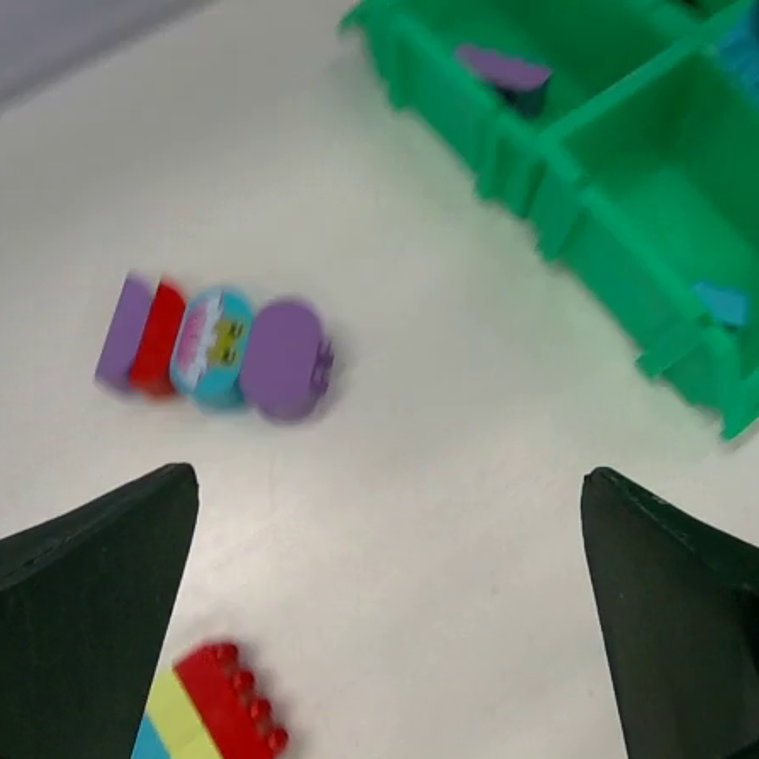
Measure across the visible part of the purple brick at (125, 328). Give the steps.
Real size ≈ 6.2 cm
Edge pixels: (111, 386), (138, 277)
Apparent size = √((138 − 111)² + (386 − 277)²) = 112 px
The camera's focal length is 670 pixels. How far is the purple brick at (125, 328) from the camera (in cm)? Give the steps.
Distance = focal length × real size / apparent size = 670 × 6.2 / 112 = 37.1 cm
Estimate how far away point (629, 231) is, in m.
0.314
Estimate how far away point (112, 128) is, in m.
0.434
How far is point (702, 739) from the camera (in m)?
0.086
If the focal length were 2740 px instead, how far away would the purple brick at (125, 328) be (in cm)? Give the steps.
Distance = focal length × real size / apparent size = 2740 × 6.2 / 112 = 151.7 cm
